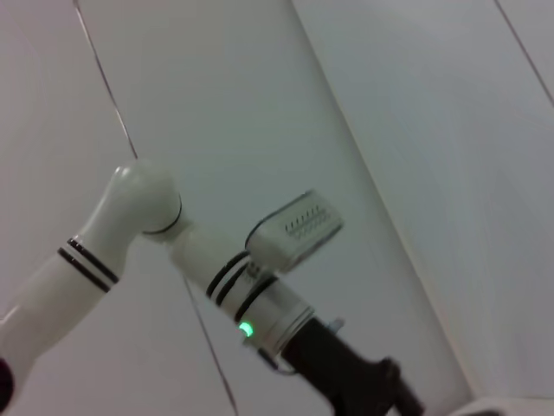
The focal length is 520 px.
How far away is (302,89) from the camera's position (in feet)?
3.369

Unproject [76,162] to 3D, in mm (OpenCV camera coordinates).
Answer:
(-340, -77, 870)

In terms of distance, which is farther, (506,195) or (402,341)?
(402,341)

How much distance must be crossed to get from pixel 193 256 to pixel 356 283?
488 millimetres

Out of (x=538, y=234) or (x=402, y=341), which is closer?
(x=538, y=234)

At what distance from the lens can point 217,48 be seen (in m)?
1.003

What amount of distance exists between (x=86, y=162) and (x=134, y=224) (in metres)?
0.427

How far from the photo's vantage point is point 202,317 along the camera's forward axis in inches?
33.82

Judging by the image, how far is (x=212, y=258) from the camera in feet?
1.687

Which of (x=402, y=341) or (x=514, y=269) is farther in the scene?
(x=402, y=341)

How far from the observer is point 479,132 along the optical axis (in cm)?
71.2

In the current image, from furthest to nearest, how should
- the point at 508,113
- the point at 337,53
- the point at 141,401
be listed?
the point at 337,53 → the point at 141,401 → the point at 508,113

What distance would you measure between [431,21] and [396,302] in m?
0.483

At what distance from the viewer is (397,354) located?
92.6 centimetres

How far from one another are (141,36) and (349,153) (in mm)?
442

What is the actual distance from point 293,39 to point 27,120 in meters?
0.516

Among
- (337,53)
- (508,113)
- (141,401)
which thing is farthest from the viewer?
(337,53)

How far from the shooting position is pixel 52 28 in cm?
92.9

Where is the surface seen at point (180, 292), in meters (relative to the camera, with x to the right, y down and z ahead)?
(-0.168, 0.136, 0.859)

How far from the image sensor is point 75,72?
3.002 ft

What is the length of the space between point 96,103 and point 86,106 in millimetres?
16

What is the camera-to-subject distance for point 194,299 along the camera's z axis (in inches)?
34.00

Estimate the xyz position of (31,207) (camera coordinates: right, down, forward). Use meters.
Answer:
(-0.395, -0.003, 0.832)
